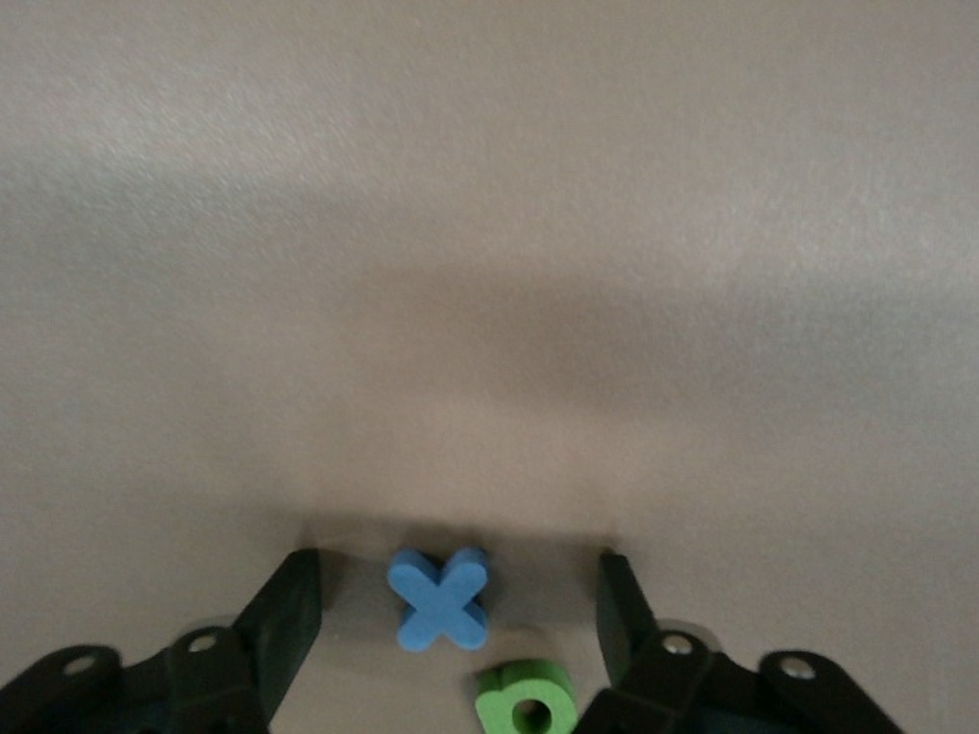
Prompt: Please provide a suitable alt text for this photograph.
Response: Two small colourful shapes lie on a plain surface near the dark jaws of a gripper.

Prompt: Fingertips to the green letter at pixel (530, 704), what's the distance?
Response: Approx. 0.034 m.

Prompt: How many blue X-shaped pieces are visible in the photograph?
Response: There is one blue X-shaped piece.

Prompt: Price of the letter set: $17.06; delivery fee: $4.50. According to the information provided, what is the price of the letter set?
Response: $17.06

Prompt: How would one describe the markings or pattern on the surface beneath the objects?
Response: Plain, with a fine grain

